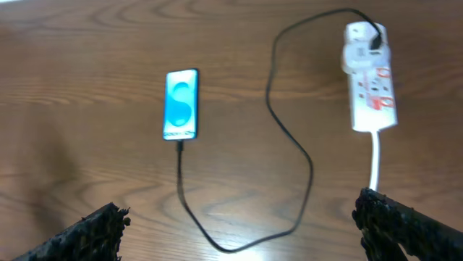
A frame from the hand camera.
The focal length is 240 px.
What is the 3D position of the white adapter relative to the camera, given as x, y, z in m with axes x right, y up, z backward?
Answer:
0.229, 0.115, -0.391
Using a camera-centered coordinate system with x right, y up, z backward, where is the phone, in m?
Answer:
-0.102, 0.109, -0.515
